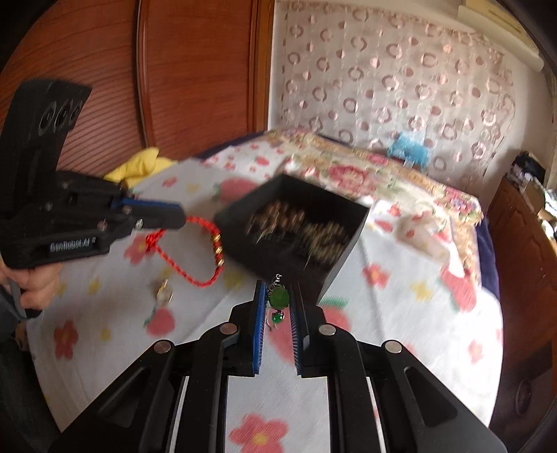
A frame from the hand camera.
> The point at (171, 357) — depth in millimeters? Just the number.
60
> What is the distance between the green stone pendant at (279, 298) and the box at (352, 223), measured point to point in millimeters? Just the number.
169
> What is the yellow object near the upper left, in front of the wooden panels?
A crumpled yellow cloth
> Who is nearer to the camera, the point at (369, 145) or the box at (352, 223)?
box at (352, 223)
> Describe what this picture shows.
A black gripper reaches over a white, flower-patterned cloth with an open black box on it, while a hand at the left holds a black device with a red beaded strand at its tip.
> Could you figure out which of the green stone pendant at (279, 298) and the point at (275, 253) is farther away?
point at (275, 253)
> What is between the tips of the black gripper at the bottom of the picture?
A small green stone pendant
